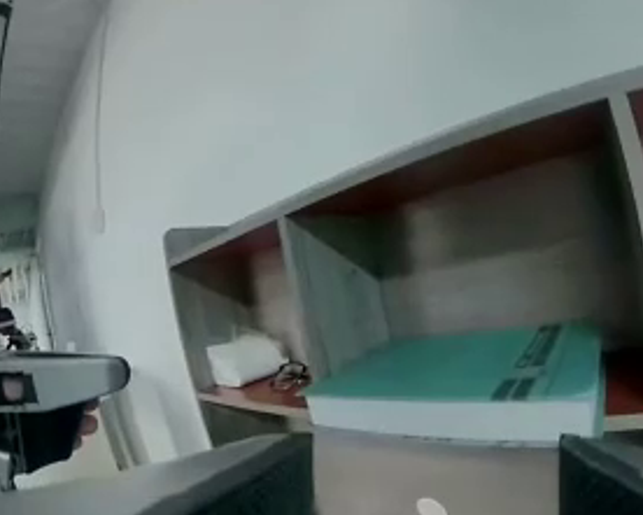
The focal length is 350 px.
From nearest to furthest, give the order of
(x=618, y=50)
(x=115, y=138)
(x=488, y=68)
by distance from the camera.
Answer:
(x=618, y=50) < (x=488, y=68) < (x=115, y=138)

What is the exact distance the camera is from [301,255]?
0.369 meters

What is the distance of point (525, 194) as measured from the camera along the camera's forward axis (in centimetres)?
31.0

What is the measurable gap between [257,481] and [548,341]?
0.278 metres

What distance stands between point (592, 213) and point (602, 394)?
0.179m

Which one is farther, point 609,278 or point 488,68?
point 488,68

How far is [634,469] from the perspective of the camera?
4.7 cm

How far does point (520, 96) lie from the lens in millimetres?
304

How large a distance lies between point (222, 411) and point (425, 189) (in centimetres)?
48.6

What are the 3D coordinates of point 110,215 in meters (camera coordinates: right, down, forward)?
(-0.781, -0.153, 1.289)

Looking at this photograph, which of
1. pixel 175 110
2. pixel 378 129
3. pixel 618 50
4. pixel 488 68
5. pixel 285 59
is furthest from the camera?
pixel 175 110

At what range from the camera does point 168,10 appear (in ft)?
3.020

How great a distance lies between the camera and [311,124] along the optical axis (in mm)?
518

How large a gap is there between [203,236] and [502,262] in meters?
0.489

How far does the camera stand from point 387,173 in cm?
28.0

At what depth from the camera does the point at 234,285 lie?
0.643 meters

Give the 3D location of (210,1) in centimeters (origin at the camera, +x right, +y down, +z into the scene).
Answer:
(-28.6, -58.0, 74.1)

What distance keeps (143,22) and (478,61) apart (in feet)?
4.007

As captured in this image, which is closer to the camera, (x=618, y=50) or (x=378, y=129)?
(x=618, y=50)

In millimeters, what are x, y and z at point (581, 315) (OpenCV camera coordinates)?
(247, 57, 274)

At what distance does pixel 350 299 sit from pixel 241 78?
0.489 m

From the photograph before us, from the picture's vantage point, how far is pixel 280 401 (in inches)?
16.53

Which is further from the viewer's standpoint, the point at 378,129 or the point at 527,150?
the point at 378,129
